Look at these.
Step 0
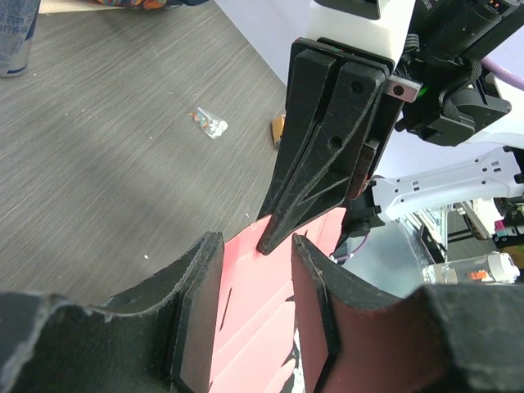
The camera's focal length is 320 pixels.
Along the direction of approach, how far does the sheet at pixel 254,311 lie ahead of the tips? 1.0cm
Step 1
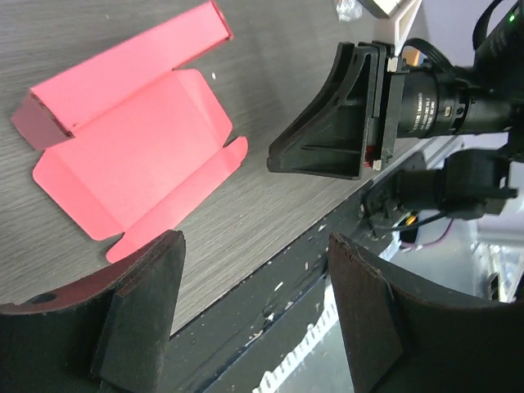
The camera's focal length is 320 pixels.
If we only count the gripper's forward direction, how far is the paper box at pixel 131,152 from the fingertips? 10.5cm
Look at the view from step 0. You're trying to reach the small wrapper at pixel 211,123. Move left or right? Left
